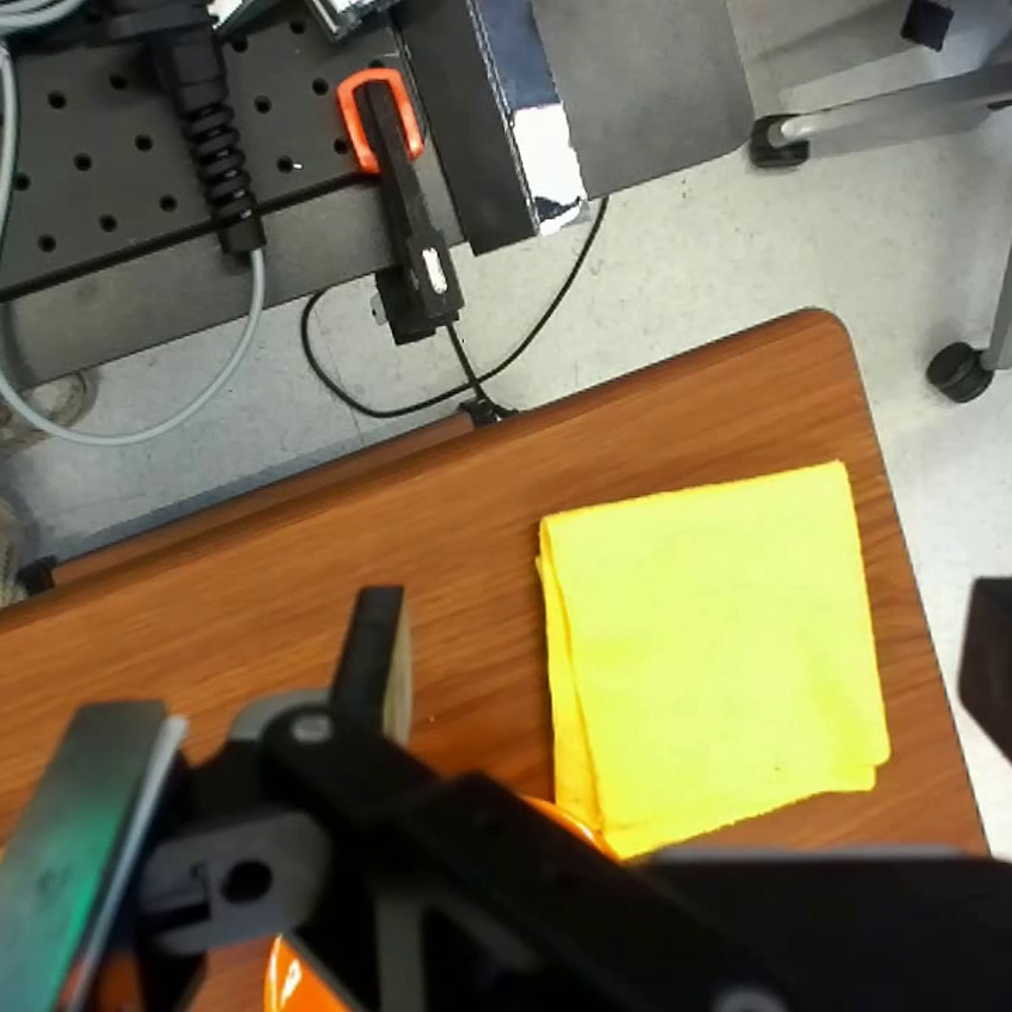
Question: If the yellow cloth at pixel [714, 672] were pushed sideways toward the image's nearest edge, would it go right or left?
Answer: right

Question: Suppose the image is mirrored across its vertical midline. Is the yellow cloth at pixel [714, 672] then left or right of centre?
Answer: left

